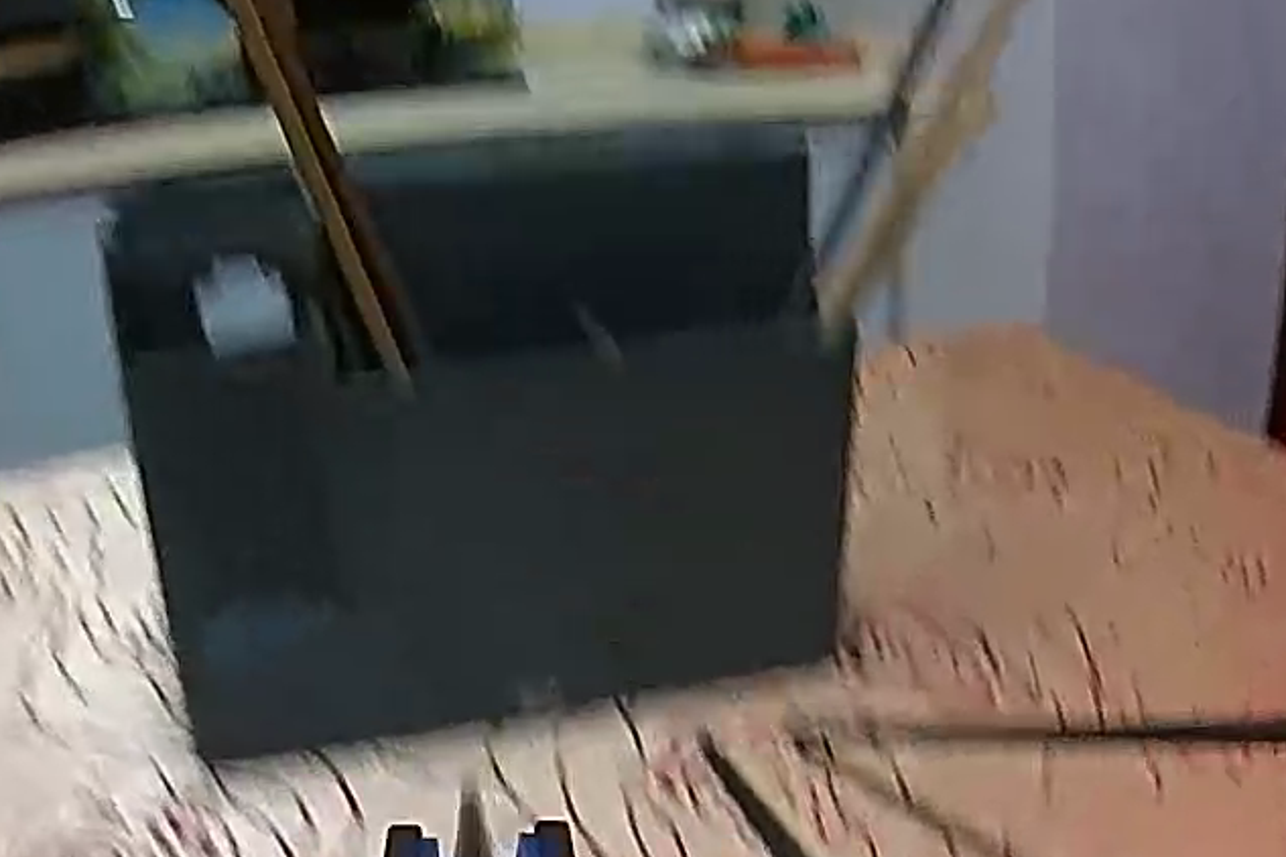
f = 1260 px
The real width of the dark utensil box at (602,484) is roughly 20.5 centimeters.
